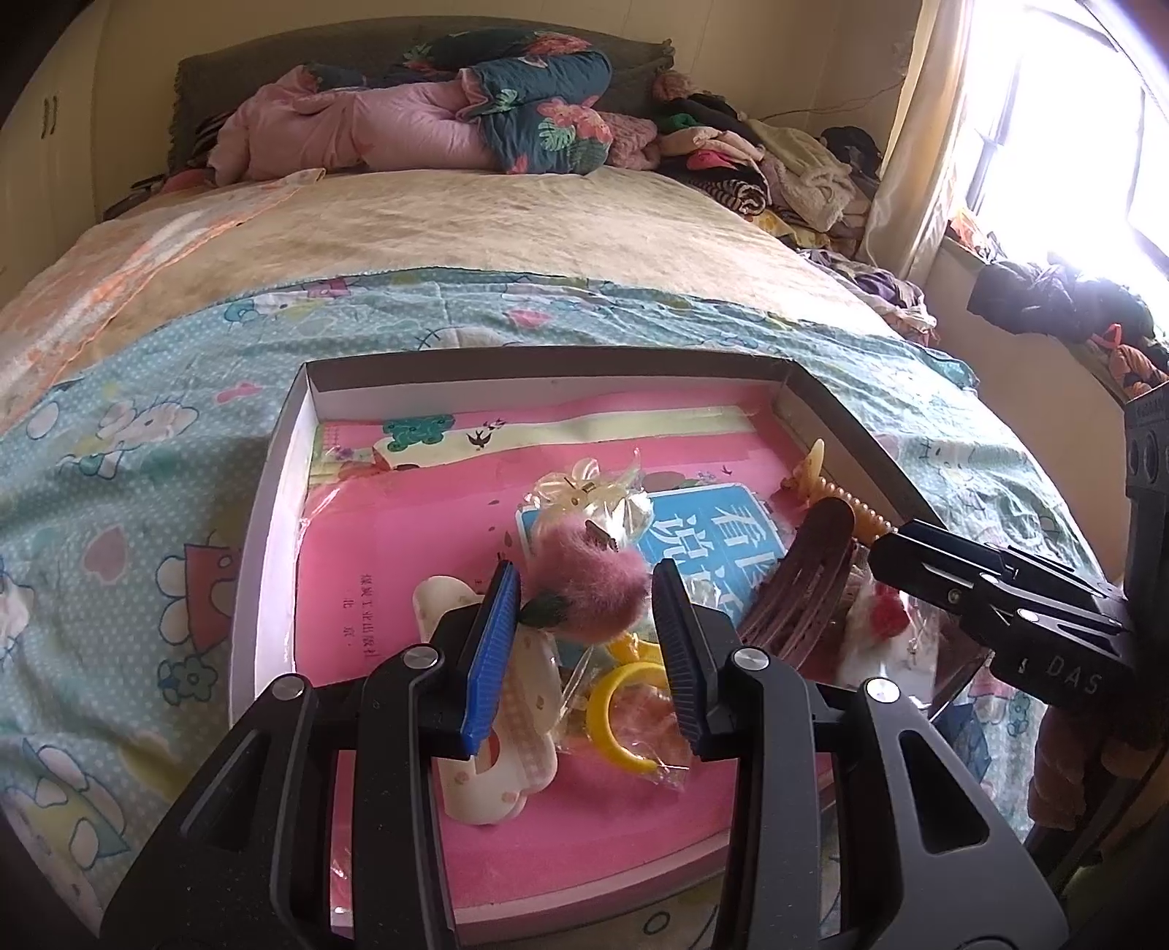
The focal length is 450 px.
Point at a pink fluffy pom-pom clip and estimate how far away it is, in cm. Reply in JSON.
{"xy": [590, 588], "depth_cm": 11.5}
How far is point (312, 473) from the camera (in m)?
0.179
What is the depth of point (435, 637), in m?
0.085
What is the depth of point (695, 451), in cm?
24.0
